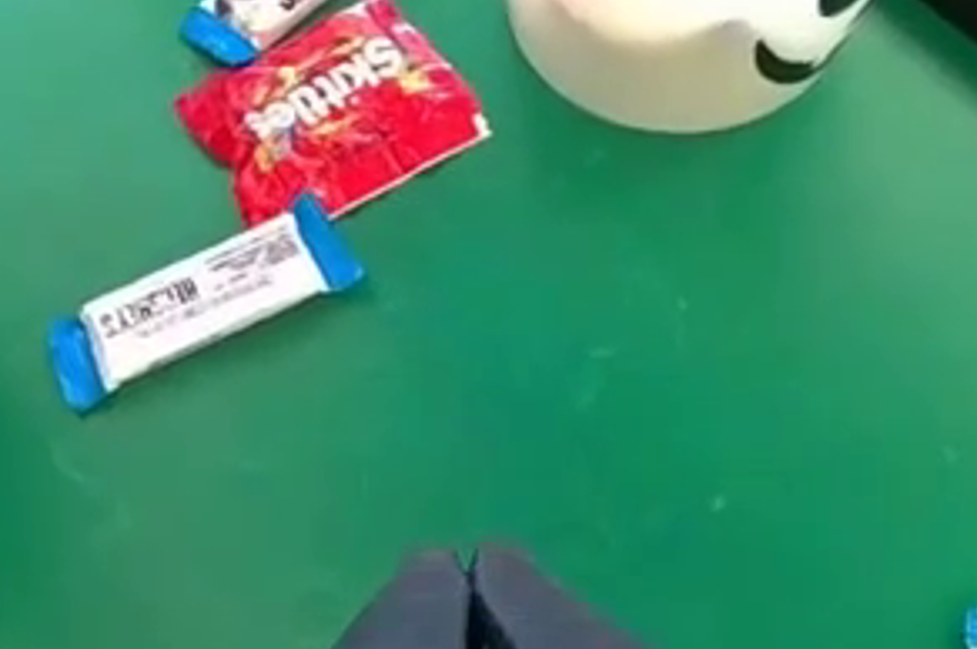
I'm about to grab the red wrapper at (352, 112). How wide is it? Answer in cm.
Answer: Roughly 7.7cm
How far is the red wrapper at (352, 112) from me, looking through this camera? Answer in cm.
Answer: Roughly 35.0cm
